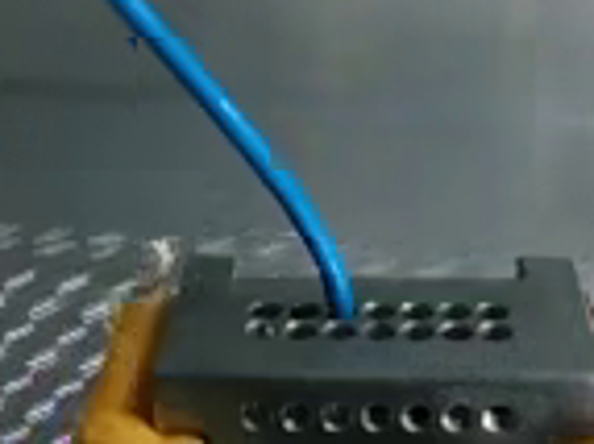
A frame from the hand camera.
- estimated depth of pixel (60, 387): 18.7 in.
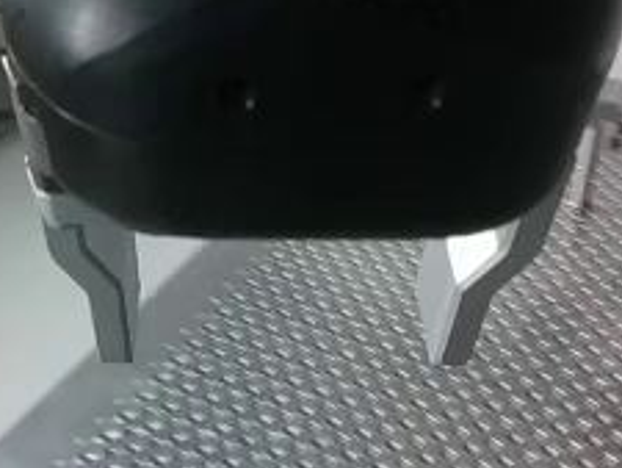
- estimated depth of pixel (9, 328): 66.6 in.
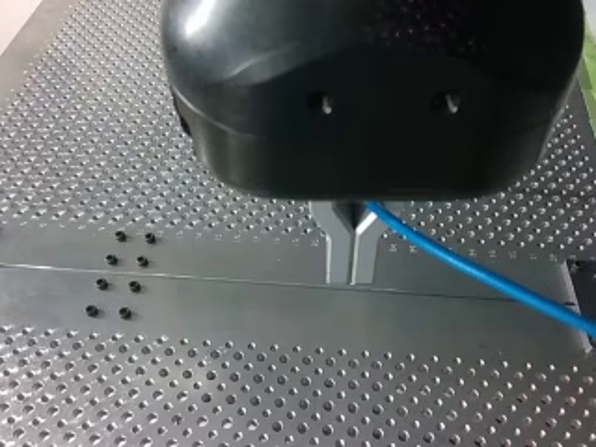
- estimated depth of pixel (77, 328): 20.0 in.
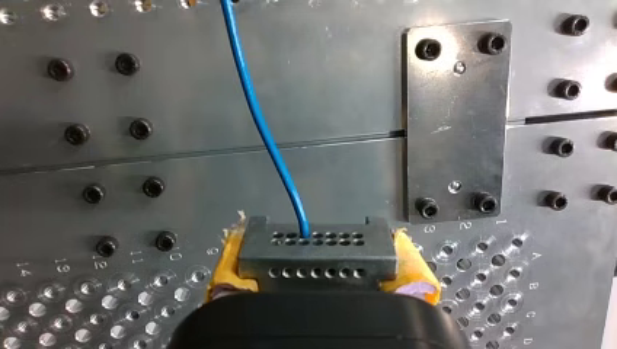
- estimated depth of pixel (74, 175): 8.7 in.
